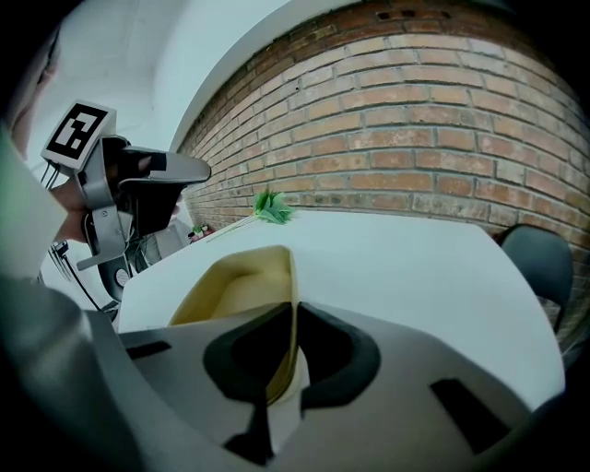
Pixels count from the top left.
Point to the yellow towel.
The camera can't see the yellow towel from here.
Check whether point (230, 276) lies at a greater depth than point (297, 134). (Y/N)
N
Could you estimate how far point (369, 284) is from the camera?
16.9 centimetres
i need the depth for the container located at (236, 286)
18.1 centimetres
